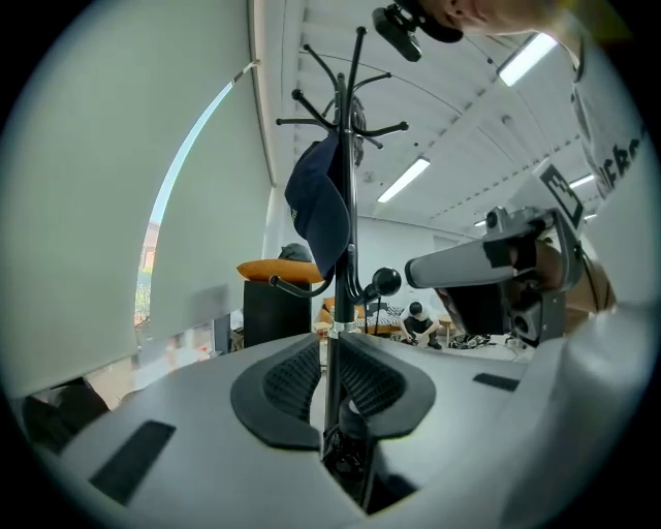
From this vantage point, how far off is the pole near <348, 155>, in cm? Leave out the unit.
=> 24.7
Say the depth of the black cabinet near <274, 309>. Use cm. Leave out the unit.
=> 73.6
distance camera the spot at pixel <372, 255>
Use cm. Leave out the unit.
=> 348.0
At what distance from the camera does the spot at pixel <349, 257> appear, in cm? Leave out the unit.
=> 21.5
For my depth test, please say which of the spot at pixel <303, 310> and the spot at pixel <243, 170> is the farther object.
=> spot at pixel <243, 170>
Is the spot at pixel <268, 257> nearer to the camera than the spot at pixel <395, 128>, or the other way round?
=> spot at pixel <395, 128>
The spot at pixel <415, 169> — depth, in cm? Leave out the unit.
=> 169.8
